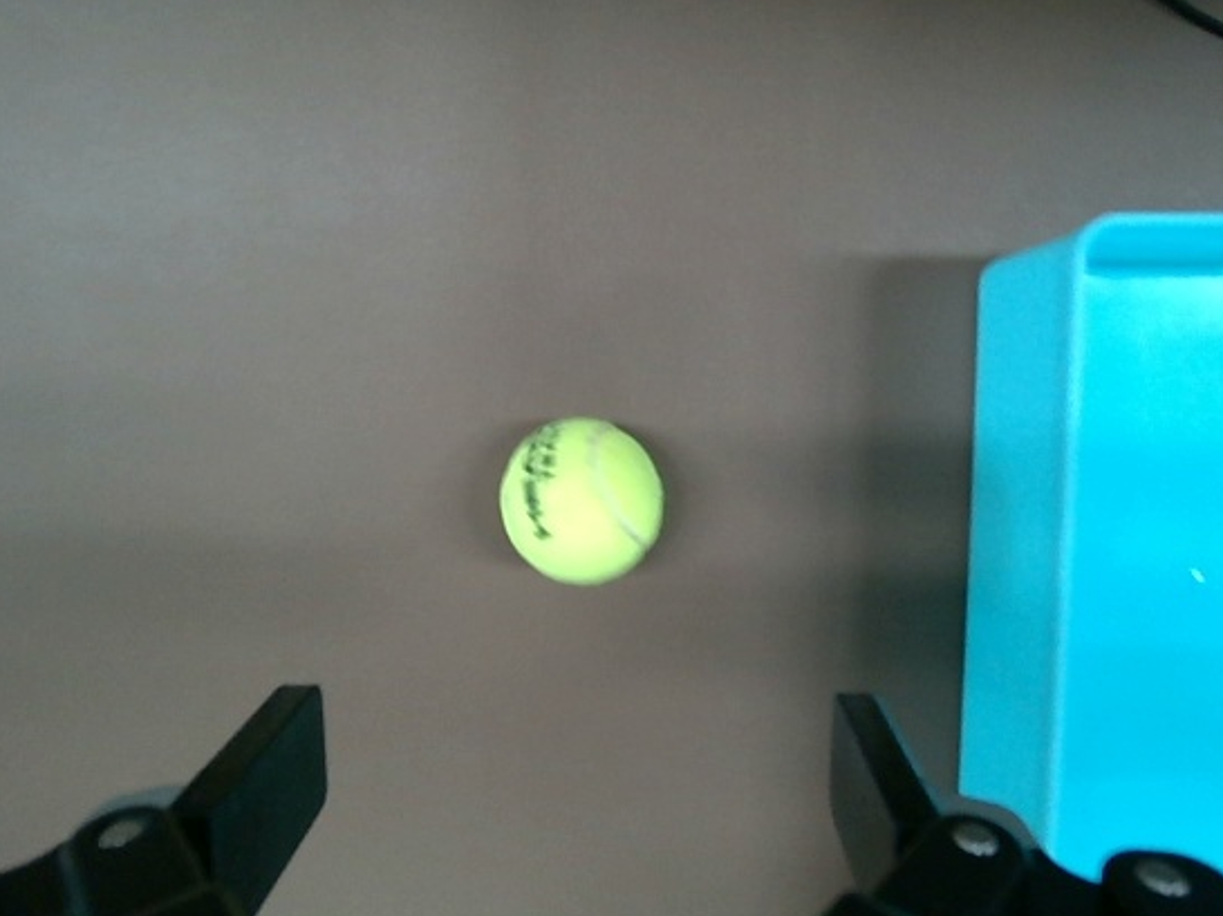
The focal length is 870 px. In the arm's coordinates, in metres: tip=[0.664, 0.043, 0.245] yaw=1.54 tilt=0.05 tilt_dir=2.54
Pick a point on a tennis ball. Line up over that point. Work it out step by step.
Tennis ball: pixel (579, 482)
Spot straight below the gripper: (597, 515)
Offset right in the image ≈ -0.007 m
Offset up in the image ≈ 0.013 m
Image right, in the arm's axes = (cos(yaw), sin(yaw)) = (cos(1.54), sin(1.54)) = (0.031, 1.000)
Image up, in the arm's axes = (-sin(yaw), cos(yaw)) = (-1.000, 0.031)
Move = offset right · image right + offset up · image up = -0.007 · (0.031, 1.000) + 0.013 · (-1.000, 0.031) = (-0.013, -0.007) m
Target = tip + move = (0.664, 0.043) + (-0.013, -0.007) = (0.651, 0.036) m
Length of the move = √((-0.013)² + (-0.007)²) = 0.015 m
Lined up before the move (within 0.02 m)? 0.015 < 0.02, so yes
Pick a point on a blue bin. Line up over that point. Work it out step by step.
Blue bin: pixel (1161, 625)
Spot straight below the gripper: (597, 515)
Offset right in the image ≈ 0.279 m
Offset up in the image ≈ -0.077 m
Image right, in the arm's axes = (cos(yaw), sin(yaw)) = (cos(1.54), sin(1.54)) = (0.031, 1.000)
Image up, in the arm's axes = (-sin(yaw), cos(yaw)) = (-1.000, 0.031)
Move = offset right · image right + offset up · image up = 0.279 · (0.031, 1.000) + (-0.077) · (-1.000, 0.031) = (0.086, 0.277) m
Target = tip + move = (0.664, 0.043) + (0.086, 0.277) = (0.750, 0.320) m
Length of the move = √(0.086² + 0.277²) = 0.290 m
Lined up before the move (within 0.02 m)? 0.290 ≥ 0.02, so no
